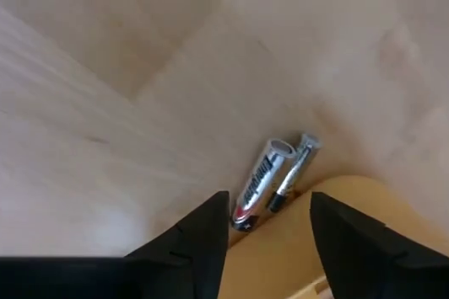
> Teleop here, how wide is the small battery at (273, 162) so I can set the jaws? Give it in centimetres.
1.2 cm.
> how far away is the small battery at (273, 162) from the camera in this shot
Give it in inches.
4.6 in.
